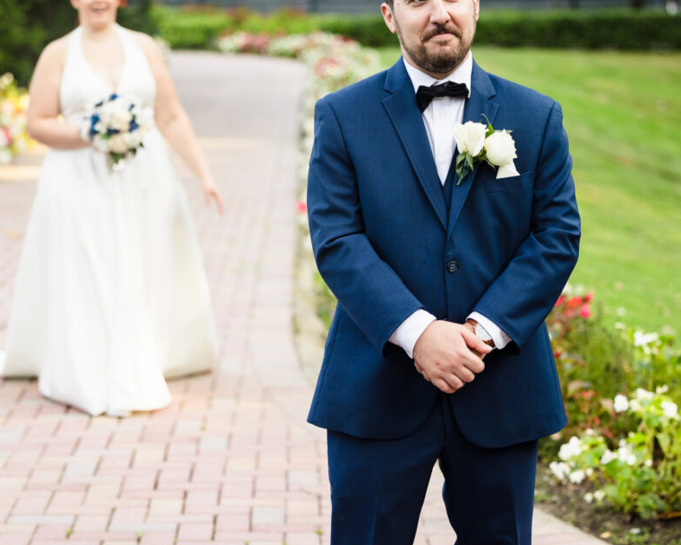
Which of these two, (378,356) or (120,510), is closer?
(378,356)

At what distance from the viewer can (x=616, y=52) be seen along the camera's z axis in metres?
27.6

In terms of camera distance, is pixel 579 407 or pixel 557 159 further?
pixel 579 407

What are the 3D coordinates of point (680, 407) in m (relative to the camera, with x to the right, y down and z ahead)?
(1.53, 0.61, 4.99)

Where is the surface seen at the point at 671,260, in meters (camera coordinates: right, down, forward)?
(3.15, -0.11, 10.55)

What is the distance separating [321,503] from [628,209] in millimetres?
9228

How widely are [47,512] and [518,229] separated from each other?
2.51 m

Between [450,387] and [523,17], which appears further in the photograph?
[523,17]

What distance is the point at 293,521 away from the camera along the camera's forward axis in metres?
4.27

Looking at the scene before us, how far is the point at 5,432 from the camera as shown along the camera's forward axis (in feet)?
16.9

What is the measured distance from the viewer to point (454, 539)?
415cm

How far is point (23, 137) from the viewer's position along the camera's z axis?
48.4 feet

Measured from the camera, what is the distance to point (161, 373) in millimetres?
5637

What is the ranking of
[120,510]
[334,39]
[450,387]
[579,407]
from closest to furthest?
[450,387] → [120,510] → [579,407] → [334,39]

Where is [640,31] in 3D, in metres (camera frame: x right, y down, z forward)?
(7.58, -6.08, 27.83)

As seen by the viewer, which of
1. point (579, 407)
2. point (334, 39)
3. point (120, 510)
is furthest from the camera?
point (334, 39)

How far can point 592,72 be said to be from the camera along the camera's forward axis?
2381 centimetres

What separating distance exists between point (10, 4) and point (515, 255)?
44.1 feet

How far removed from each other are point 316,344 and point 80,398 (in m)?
1.75

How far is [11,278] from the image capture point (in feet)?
26.9

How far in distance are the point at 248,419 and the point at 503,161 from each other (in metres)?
3.18

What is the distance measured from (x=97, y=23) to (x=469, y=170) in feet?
11.1

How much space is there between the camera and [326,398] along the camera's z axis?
268 cm
